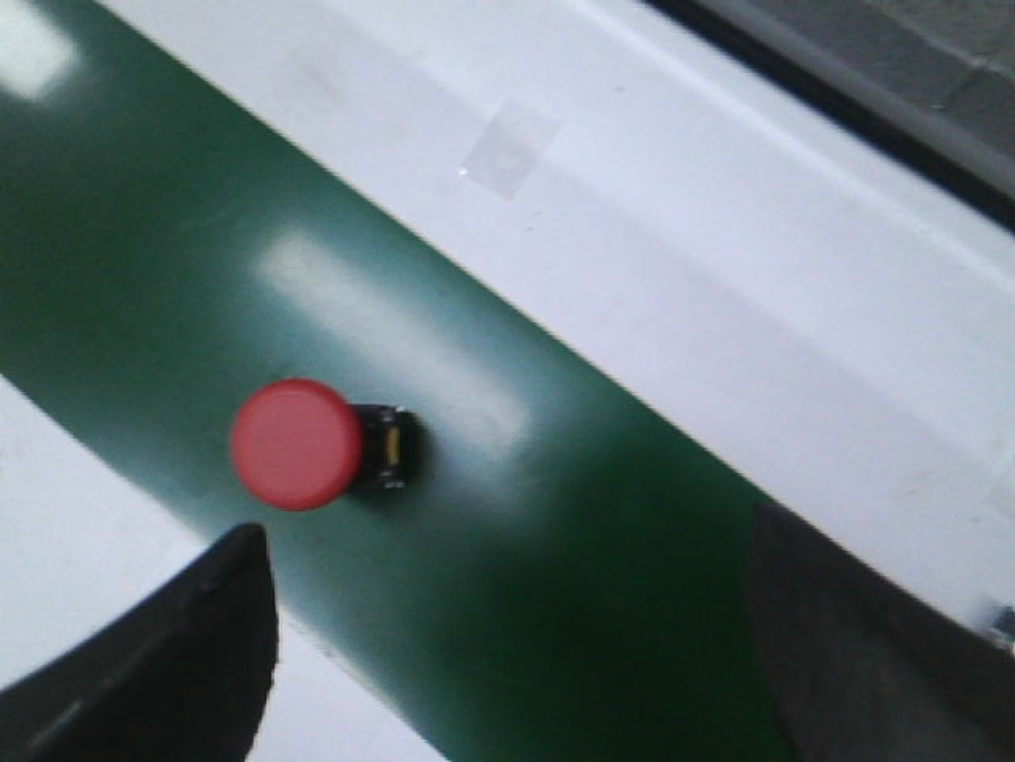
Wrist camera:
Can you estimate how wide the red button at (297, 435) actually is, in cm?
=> 3.3
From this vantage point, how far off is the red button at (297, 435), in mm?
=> 194
